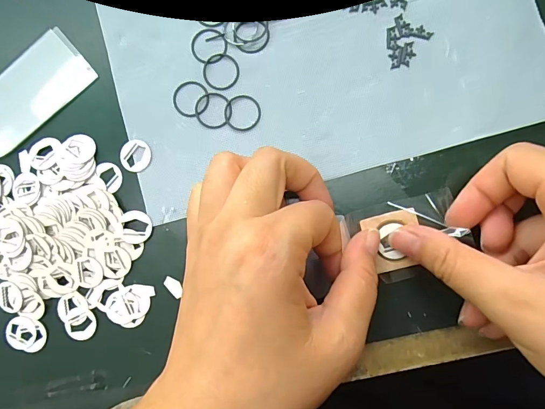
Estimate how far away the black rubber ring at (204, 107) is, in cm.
20.5
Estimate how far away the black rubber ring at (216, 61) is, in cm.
20.7
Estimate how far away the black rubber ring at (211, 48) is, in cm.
20.8
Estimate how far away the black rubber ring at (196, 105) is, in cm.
20.6
